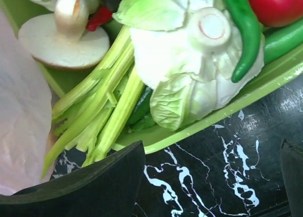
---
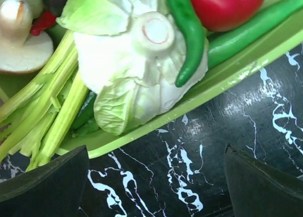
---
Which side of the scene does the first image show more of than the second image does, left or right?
left

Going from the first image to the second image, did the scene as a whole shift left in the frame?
yes

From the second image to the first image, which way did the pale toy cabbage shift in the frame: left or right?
right

